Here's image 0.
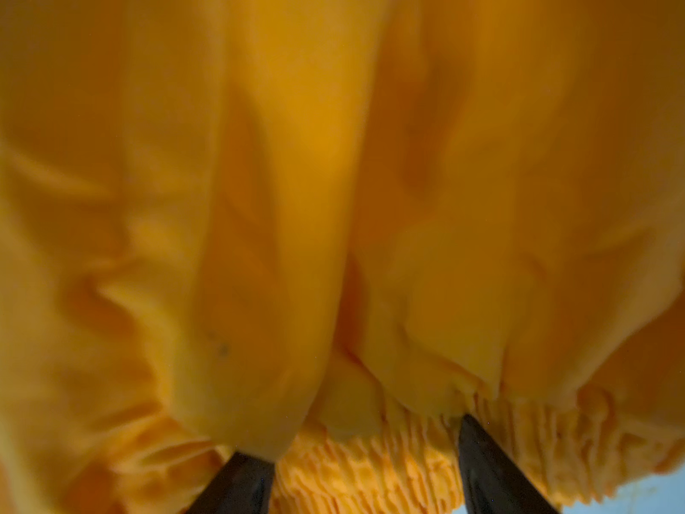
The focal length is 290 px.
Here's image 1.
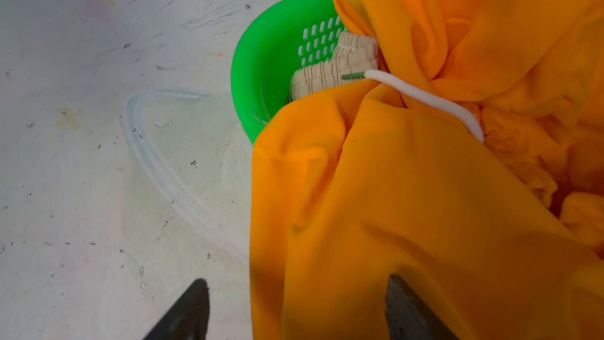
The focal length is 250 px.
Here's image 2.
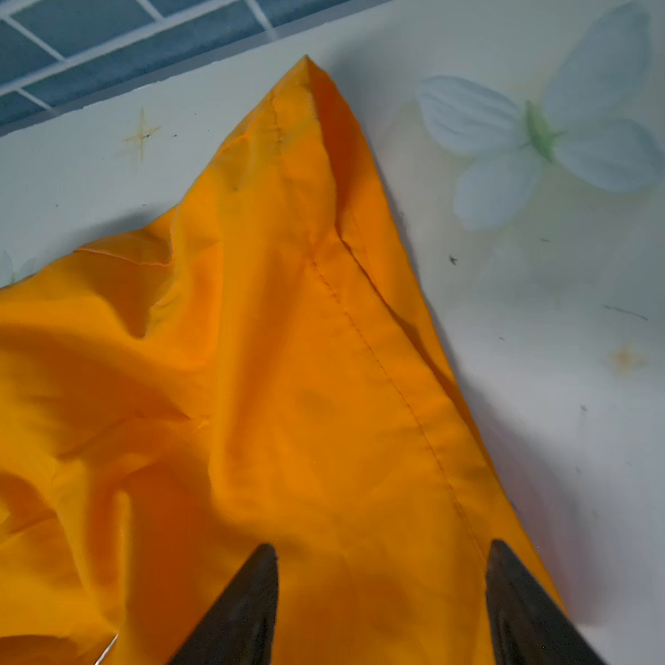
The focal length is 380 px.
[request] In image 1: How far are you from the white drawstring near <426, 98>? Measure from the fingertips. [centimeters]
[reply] 10.5 cm
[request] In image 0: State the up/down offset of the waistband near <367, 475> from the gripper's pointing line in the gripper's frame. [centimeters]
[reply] 1.6 cm down
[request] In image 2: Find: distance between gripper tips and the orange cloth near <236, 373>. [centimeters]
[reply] 11.8 cm
